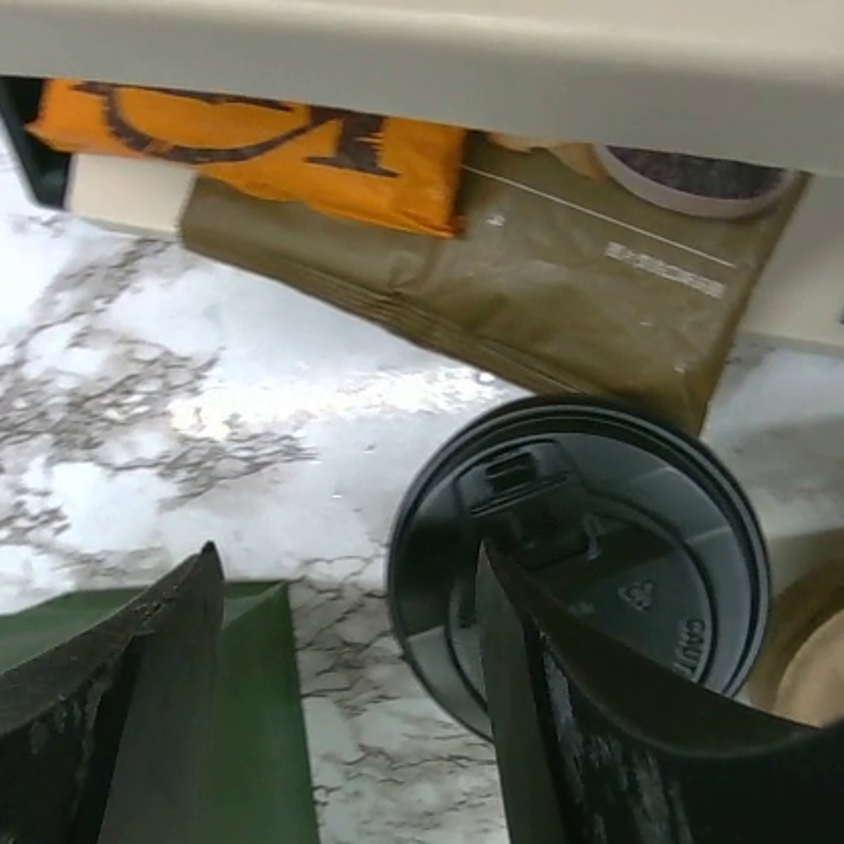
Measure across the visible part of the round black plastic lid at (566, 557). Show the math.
Physical size ≈ 8.2 cm
Opposite edges: (390, 588), (755, 525)
Size in pixels = sqrt((755 - 390)^2 + (588 - 525)^2) = 370 px
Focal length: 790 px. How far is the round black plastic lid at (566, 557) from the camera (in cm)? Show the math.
Depth = focal length * physical size / size in pixels = 790 * 8.2 / 370 = 17.5 cm
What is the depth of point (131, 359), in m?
0.337
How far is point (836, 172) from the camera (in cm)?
7.2
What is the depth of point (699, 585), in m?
0.171
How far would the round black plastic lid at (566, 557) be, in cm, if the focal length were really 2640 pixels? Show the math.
Depth = focal length * physical size / size in pixels = 2640 * 8.2 / 370 = 58.5 cm
